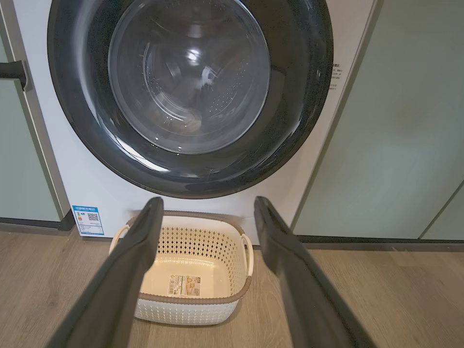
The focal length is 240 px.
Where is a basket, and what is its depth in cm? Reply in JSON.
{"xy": [196, 283], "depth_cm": 61.1}
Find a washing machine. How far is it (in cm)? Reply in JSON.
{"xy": [187, 86], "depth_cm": 46.0}
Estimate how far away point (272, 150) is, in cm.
46.2
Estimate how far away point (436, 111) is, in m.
0.47
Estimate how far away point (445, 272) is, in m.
0.71
